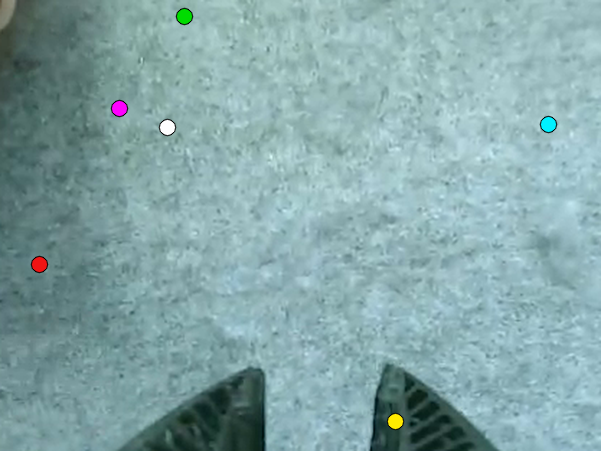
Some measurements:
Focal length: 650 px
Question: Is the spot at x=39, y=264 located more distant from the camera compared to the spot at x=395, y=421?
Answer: yep

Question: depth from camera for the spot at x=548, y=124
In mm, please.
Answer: 222

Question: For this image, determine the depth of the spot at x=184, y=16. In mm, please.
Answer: 243

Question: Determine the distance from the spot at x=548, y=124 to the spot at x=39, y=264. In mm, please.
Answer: 177

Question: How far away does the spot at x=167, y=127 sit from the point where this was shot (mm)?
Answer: 230

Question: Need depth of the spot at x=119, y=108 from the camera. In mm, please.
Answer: 233

